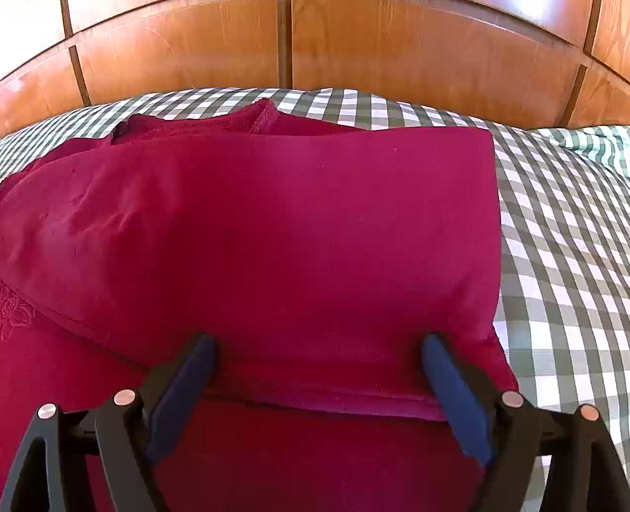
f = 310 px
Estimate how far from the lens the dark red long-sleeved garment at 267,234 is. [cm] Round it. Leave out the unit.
13
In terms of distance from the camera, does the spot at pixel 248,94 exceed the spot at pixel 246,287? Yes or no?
Yes.
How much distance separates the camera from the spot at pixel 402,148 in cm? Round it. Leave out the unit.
15
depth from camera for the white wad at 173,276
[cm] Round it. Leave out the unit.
Not visible.
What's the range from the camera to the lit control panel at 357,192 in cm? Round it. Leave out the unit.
Not visible.
